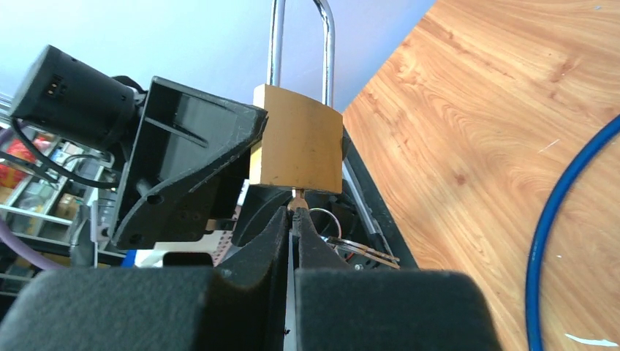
How far in front of the end effector tip, along its axis, is the padlock in inches? Answer: 0.6 in
